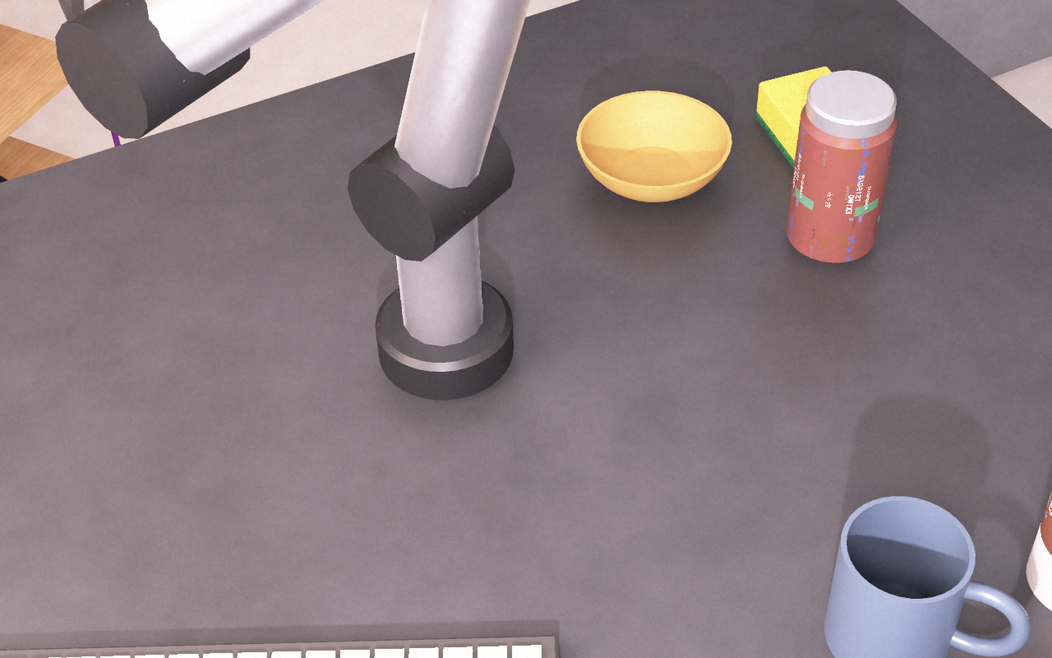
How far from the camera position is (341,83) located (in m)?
1.269

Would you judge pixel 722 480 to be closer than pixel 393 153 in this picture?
No

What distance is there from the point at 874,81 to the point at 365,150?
1.275ft

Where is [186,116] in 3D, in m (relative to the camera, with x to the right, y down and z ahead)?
(-0.541, -0.339, 2.534)

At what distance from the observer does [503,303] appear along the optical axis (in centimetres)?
104.0

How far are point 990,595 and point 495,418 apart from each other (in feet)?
1.093

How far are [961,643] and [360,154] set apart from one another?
0.584 meters

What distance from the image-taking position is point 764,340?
3.478 feet

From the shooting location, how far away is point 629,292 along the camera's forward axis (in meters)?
1.095

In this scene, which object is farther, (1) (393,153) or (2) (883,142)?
(2) (883,142)

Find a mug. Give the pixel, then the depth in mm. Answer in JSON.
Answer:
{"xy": [911, 567], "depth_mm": 901}

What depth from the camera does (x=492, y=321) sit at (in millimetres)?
1029

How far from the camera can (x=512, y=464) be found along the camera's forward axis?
3.249 feet

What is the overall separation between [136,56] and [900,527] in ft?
1.574

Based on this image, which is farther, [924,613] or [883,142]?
[883,142]

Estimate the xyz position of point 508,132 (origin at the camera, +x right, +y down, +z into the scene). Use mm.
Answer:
(-14, -152, 1221)

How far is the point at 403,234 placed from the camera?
3.067ft

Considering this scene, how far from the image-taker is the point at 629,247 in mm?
1126
